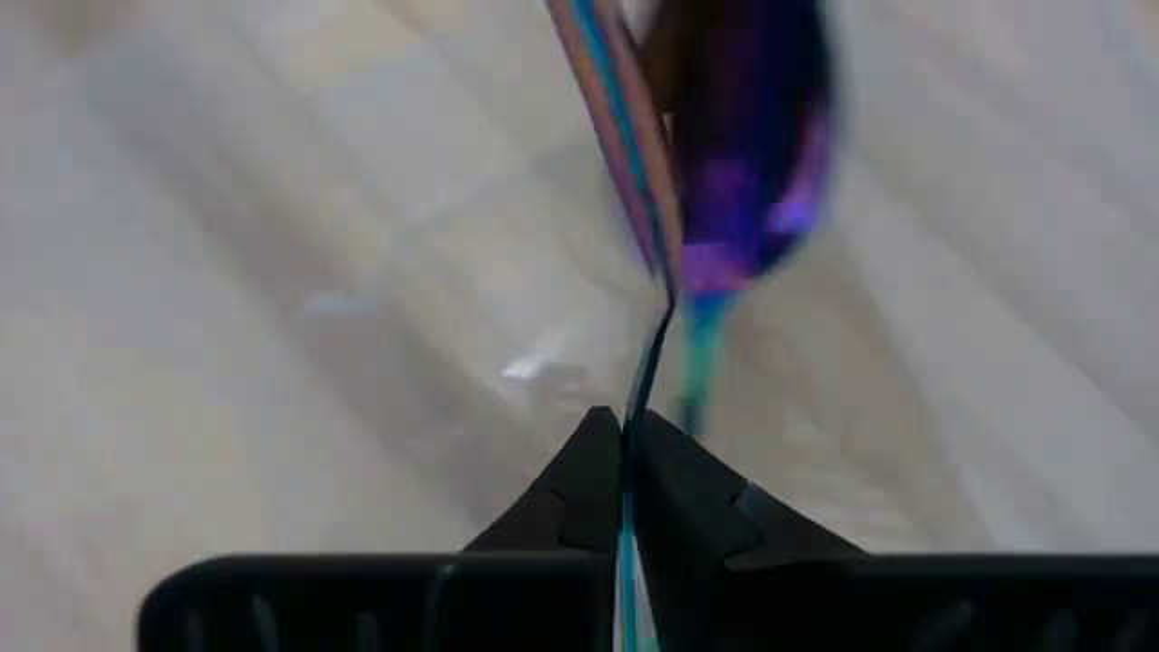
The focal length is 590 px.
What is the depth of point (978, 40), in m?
0.135
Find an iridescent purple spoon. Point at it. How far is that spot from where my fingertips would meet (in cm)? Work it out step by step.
Where the fingertips would meet: at (632, 429), depth ~ 10.9 cm
Iridescent purple spoon: at (754, 100), depth ~ 12.2 cm
Ahead = object depth - fingertip depth = 12.2 - 10.9 = 1.3 cm
Right of the fingertips ~ 2.7 cm
Down from the fingertips ~ -6.6 cm
Straight-line distance = sqrt(ahead**2 + right**2 + down**2) = sqrt(1.3**2 + 2.7**2 + (-6.6)**2) = 7.2 cm
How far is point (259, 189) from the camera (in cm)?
17.2
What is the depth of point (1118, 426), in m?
0.128
